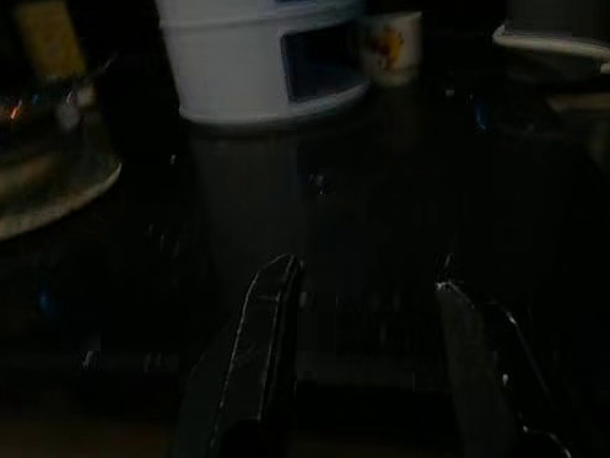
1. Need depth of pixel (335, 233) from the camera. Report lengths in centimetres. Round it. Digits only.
29
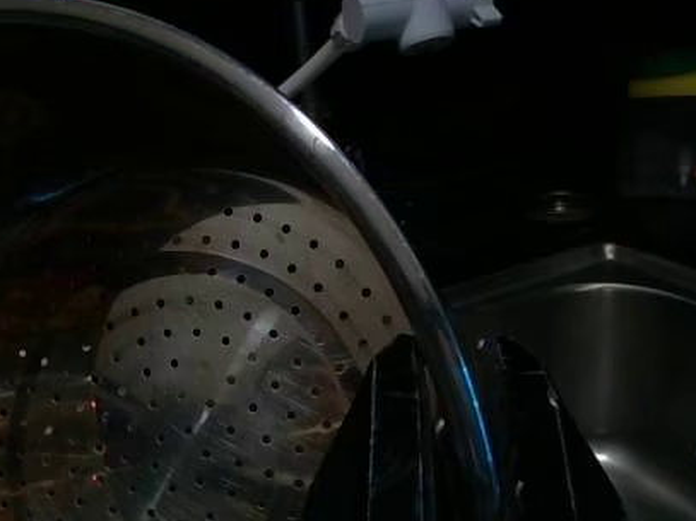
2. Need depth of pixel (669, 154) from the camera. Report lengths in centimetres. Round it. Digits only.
64
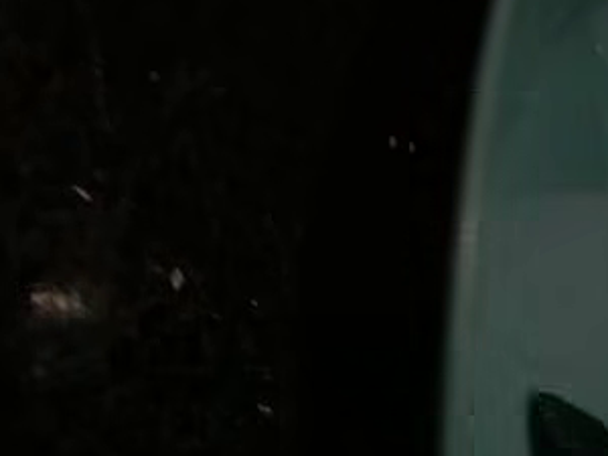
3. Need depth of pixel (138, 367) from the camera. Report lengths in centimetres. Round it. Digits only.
9
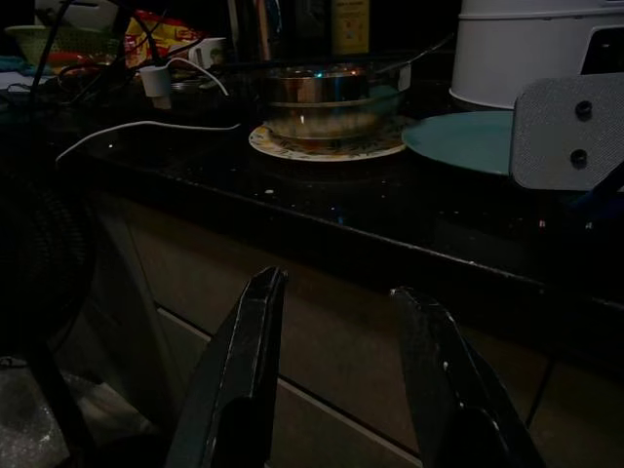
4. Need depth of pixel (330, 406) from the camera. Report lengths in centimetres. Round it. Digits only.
40
